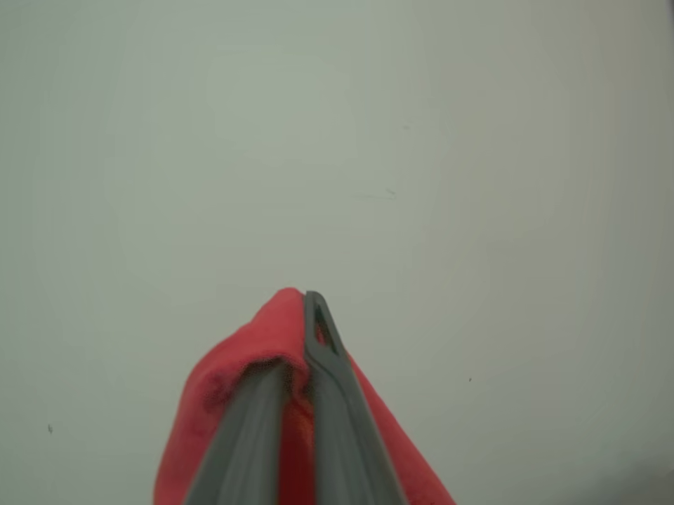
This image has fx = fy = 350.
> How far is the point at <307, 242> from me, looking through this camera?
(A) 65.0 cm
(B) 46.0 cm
(B)
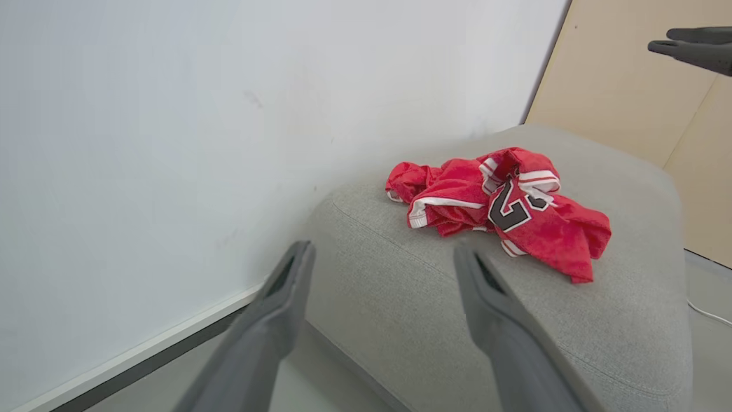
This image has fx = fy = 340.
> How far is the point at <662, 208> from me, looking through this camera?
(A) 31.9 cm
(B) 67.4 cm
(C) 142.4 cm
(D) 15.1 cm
(B)
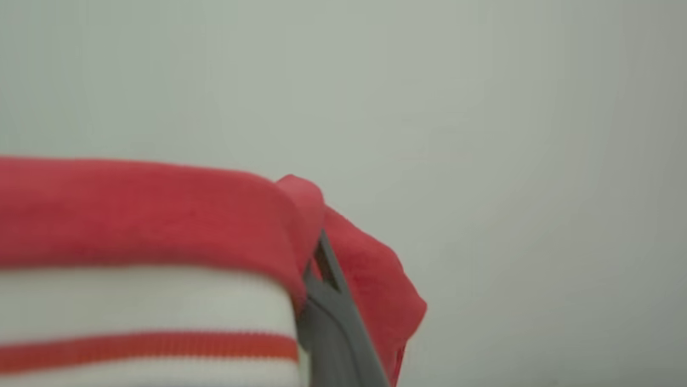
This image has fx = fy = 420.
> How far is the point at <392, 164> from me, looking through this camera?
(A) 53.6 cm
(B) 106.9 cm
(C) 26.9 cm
(A)
